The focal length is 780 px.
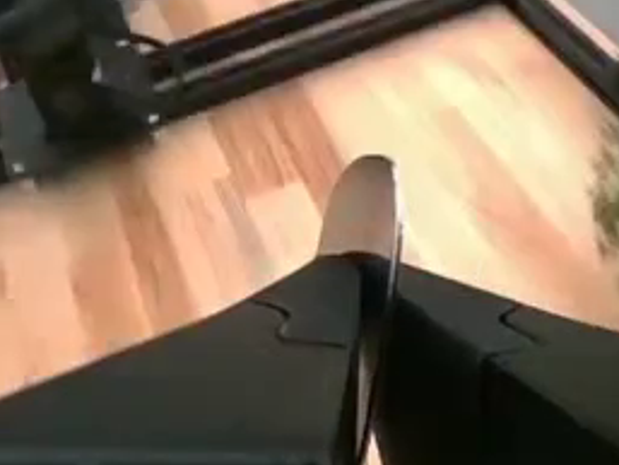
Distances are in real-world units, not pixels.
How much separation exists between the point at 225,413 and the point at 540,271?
47.1 centimetres

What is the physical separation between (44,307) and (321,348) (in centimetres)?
49.6

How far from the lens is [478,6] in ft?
2.181

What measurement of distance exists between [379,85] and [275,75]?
8.5 centimetres

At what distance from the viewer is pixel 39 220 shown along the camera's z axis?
0.573m

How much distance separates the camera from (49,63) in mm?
561

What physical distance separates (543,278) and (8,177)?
0.400 m

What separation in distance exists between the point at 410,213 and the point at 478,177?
0.056 metres

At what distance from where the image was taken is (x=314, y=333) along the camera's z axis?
0.068m

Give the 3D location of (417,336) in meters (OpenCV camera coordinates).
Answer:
(0.011, 0.010, 0.080)

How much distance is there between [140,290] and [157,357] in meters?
0.475

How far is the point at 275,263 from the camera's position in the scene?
0.524 metres

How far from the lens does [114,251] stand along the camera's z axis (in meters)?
0.547

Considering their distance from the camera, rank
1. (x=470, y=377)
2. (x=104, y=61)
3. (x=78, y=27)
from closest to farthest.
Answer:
1. (x=470, y=377)
2. (x=78, y=27)
3. (x=104, y=61)

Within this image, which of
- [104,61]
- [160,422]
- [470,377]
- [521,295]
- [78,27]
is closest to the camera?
[160,422]

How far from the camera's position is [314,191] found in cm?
55.9

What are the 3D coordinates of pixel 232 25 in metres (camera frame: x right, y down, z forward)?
(-0.068, -0.182, 0.673)

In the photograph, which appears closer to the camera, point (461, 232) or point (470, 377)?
point (470, 377)

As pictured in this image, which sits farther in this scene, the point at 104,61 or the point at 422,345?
the point at 104,61

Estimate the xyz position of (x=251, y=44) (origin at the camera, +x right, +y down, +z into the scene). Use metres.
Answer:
(-0.050, -0.162, 0.662)

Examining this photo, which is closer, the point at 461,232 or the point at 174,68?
the point at 461,232

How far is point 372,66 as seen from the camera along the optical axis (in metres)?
0.634

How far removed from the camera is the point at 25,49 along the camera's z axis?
0.538m
